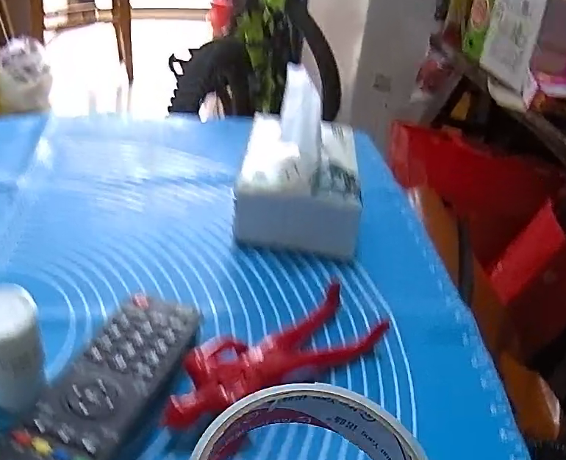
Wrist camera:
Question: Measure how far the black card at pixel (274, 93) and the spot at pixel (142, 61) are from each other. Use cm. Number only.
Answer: Black card not visible

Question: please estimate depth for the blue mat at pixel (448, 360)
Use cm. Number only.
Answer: 34.1

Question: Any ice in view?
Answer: No

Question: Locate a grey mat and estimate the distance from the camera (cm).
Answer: No grey mat visible

